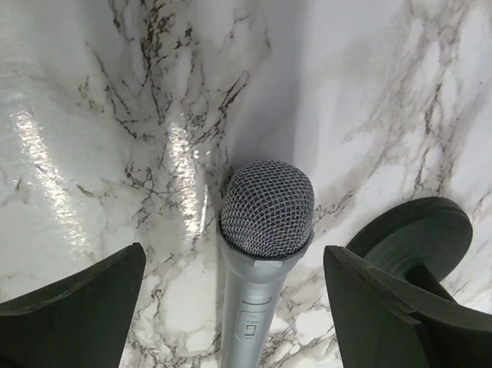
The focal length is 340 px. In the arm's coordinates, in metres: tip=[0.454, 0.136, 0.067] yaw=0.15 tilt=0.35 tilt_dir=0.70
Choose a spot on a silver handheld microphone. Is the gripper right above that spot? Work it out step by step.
Silver handheld microphone: pixel (261, 259)
Going straight down, the gripper lands at: (232, 242)
Offset right in the picture ≈ 0.011 m
Offset up in the picture ≈ -0.005 m
Picture right, in the arm's axes = (cos(yaw), sin(yaw)) = (cos(0.15), sin(0.15)) = (0.989, 0.149)
Picture up, in the arm's axes = (-sin(yaw), cos(yaw)) = (-0.149, 0.989)
Move = offset right × picture right + offset up × picture up = 0.011 × (0.989, 0.149) + (-0.005) × (-0.149, 0.989) = (0.012, -0.003) m
New position = tip + move = (0.454, 0.136) + (0.012, -0.003) = (0.466, 0.133) m
Distance to move = √(0.012² + (-0.003)²) = 0.012 m
Lined up (within 0.02 m)? 0.012 < 0.02, so yes
